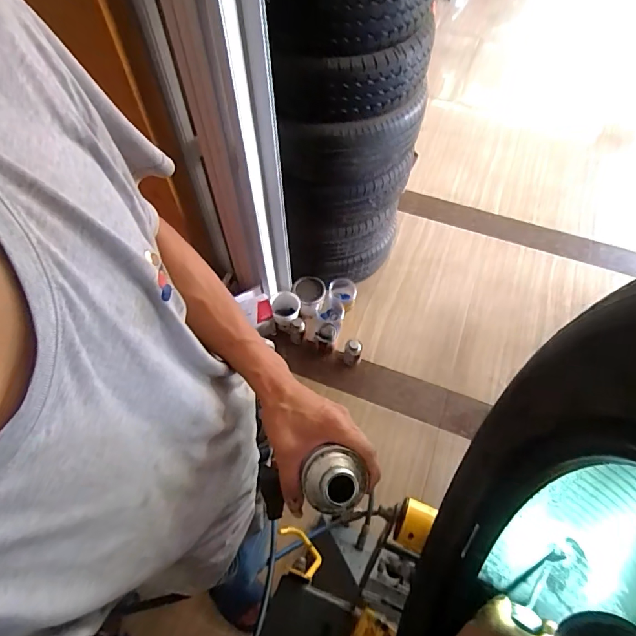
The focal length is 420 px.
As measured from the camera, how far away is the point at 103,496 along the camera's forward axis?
0.271m

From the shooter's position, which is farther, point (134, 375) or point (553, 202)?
point (553, 202)

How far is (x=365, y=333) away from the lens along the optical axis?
1686 mm

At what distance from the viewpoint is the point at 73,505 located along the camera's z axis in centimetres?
24.2

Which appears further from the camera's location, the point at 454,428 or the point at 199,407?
the point at 454,428

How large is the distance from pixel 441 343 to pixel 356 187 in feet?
2.393

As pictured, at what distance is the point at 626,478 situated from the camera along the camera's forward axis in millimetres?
438

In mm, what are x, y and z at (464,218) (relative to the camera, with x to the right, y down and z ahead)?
(690, -471, 1973)

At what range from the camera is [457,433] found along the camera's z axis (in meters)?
1.488

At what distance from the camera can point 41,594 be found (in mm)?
235

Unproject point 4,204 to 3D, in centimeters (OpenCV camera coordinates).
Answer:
(-14.6, -5.3, 19.5)

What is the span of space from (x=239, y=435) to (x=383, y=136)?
38.50 inches

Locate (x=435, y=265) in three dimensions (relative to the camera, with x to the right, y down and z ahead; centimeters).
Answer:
(53.0, -23.6, 188.0)

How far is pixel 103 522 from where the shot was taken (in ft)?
0.913

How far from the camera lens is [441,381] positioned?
5.160ft

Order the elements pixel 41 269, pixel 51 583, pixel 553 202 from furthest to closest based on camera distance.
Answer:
1. pixel 553 202
2. pixel 51 583
3. pixel 41 269

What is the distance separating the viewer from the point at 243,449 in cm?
49.5

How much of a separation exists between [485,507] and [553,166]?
216.7cm

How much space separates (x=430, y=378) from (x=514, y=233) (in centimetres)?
84.3

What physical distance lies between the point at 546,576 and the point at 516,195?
6.496 ft

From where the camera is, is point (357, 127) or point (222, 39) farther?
point (357, 127)

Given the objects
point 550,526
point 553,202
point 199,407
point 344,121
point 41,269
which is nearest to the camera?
point 41,269

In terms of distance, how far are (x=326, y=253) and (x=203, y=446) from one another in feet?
3.836
